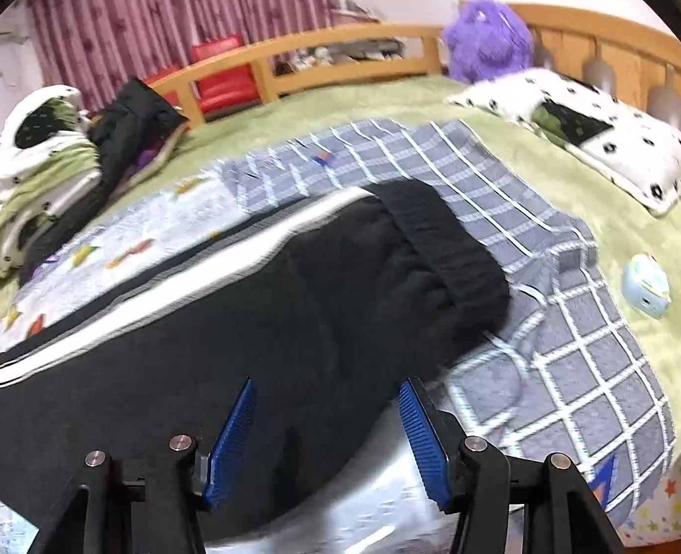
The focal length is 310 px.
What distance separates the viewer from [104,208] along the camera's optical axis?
2.030ft

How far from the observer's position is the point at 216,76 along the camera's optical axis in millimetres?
1600

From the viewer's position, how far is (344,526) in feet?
0.39

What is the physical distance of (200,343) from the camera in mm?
216

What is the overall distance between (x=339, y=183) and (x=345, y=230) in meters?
0.18

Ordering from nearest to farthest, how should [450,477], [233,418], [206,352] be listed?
1. [450,477]
2. [233,418]
3. [206,352]

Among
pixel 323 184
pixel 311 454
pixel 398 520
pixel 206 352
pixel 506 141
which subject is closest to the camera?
pixel 398 520

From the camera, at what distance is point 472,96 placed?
705 millimetres

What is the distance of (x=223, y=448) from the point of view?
0.07m

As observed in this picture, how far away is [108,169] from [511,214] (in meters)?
0.86

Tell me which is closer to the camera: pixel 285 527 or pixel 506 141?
pixel 285 527

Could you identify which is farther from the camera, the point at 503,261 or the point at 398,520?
the point at 503,261

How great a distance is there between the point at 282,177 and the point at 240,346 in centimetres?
30.1

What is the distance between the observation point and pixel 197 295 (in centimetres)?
25.4

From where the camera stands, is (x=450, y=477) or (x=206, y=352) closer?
(x=450, y=477)

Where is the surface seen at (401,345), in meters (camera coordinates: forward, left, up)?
(0.163, -0.034, -0.037)

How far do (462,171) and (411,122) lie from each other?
0.31 m

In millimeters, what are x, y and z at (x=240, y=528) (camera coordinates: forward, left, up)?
(119, 55, -138)

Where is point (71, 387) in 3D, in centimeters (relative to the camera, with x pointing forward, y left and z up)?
(20.2, 27.2, -10.3)

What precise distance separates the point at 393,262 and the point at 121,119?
0.91 m

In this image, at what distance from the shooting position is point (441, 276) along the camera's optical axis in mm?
178

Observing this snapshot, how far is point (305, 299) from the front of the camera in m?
0.21

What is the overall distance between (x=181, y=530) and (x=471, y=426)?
0.15 m
